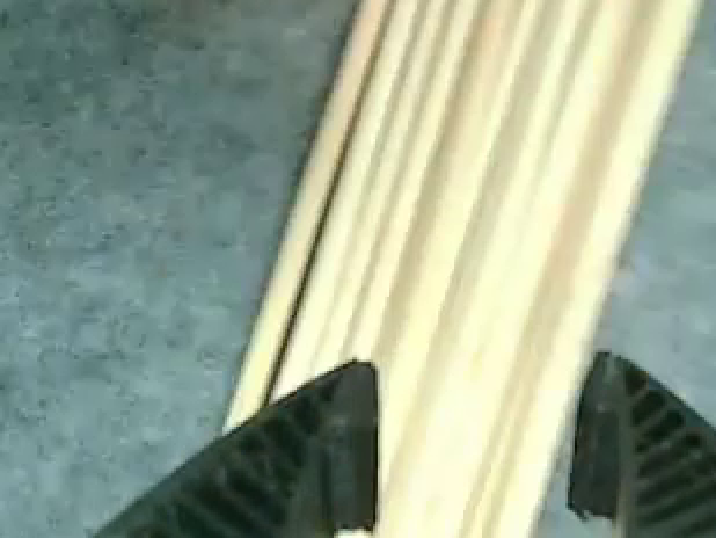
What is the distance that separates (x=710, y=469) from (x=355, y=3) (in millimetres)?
151

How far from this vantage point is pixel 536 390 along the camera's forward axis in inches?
8.64

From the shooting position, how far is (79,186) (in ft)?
0.772

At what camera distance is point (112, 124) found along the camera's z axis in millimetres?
235

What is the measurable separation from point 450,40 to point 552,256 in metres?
0.052

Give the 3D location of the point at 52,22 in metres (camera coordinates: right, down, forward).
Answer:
(-0.068, -0.055, 0.238)

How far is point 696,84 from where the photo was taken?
22.1 cm

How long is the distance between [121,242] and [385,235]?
0.058m

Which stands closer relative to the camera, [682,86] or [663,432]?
[663,432]

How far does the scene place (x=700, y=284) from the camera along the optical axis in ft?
0.717

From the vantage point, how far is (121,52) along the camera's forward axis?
23.6 cm

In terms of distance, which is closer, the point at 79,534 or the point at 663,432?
the point at 663,432

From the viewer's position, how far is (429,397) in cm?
22.1

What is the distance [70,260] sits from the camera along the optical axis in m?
0.235

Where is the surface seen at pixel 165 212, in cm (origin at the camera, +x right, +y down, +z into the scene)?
(-4.2, -1.3, 23.3)

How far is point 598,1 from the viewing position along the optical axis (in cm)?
22.0

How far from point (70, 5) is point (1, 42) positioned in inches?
0.69

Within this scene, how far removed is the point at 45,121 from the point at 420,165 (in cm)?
8.4

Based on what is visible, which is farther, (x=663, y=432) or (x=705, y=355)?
(x=705, y=355)

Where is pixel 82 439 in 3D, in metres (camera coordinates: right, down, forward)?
(-0.058, 0.036, 0.232)

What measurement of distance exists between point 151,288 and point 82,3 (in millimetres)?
66
